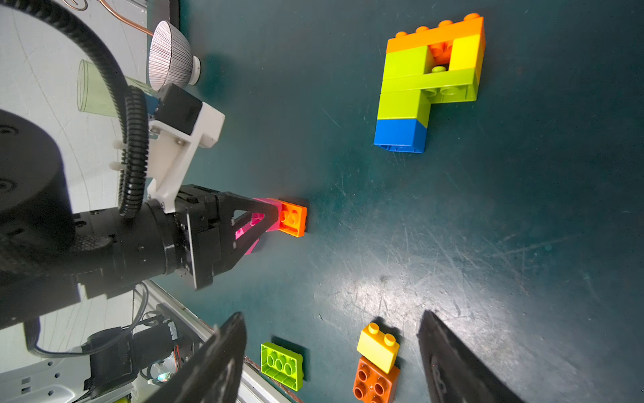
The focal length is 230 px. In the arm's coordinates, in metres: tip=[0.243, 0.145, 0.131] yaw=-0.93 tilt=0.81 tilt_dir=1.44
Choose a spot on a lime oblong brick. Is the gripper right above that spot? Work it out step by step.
Lime oblong brick: at (282, 364)
Spot straight below the gripper: (416, 268)
Gap right in the image: about -0.155 m
Gap up in the image: about -0.126 m
Image right, in the arm's axes = (cos(yaw), sin(yaw)) = (cos(-0.93), sin(-0.93)) = (0.598, -0.802)
Image up, in the arm's axes = (-sin(yaw), cos(yaw)) = (0.802, 0.598)
Move = gap right * image right + gap up * image up = -0.155 * (0.598, -0.802) + (-0.126) * (0.802, 0.598) = (-0.194, 0.049) m
New position = tip + move = (0.243, 0.145) + (-0.194, 0.049) = (0.049, 0.194) m
Distance to move = sqrt((-0.194)^2 + 0.049^2) = 0.200 m
Lined up (within 0.02 m)? 0.200 >= 0.02, so no
